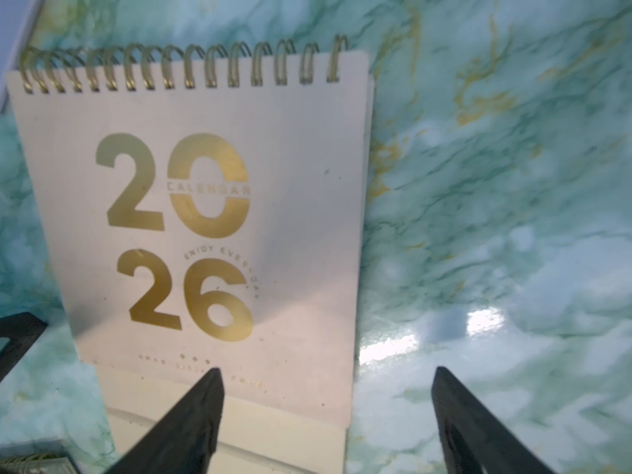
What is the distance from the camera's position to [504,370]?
0.101m

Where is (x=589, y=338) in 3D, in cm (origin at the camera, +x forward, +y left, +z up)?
(9.1, -9.6, -3.3)

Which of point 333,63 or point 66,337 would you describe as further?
point 66,337

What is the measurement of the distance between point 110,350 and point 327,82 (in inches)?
6.54

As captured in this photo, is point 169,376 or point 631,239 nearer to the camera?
point 631,239

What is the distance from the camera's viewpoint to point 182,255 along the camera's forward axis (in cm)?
11.4

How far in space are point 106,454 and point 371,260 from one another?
0.718 feet

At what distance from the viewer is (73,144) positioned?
0.111 meters

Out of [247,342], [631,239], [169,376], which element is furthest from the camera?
[169,376]

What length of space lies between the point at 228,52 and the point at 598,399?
178 mm

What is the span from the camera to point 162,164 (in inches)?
4.10

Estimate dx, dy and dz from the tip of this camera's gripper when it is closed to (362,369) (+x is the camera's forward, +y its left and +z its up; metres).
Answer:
(0.020, -0.018, -0.005)

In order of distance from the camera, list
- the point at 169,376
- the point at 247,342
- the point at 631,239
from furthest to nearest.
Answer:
the point at 169,376
the point at 247,342
the point at 631,239

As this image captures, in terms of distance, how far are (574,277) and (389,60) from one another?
3.61 inches

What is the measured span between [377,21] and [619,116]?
76mm

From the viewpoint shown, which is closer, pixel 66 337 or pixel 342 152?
pixel 342 152

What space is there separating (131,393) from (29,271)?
8.6 cm

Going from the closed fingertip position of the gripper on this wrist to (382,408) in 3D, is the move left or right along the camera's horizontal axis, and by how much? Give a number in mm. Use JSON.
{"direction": "right", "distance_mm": 27}

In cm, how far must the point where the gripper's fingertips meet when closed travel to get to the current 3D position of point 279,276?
4.0

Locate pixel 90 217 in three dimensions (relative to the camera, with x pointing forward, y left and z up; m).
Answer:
(0.120, 0.101, 0.008)

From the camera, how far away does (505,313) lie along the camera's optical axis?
0.096 m

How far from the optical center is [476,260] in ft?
0.308

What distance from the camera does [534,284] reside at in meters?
0.091

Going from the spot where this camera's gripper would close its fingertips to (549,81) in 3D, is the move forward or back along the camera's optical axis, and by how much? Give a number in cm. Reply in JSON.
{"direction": "back", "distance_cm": 2.0}

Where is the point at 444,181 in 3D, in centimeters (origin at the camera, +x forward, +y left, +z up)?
(9.0, -4.4, 1.8)

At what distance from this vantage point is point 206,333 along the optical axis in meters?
0.124

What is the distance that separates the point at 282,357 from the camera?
0.390 ft
